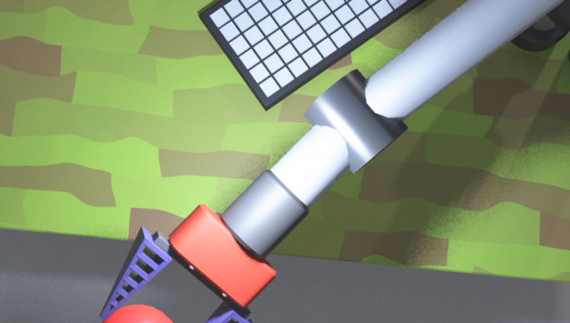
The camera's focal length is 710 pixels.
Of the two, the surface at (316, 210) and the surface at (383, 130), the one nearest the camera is the surface at (383, 130).
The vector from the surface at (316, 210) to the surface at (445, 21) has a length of 0.32 m.
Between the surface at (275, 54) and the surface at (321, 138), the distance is 0.29 m.
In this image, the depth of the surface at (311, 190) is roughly 0.51 m.
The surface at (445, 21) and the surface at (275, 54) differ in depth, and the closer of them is the surface at (445, 21).
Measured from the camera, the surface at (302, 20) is 0.78 m away.
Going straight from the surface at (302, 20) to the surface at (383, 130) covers 0.31 m.
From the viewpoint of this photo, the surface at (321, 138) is 0.51 m away.
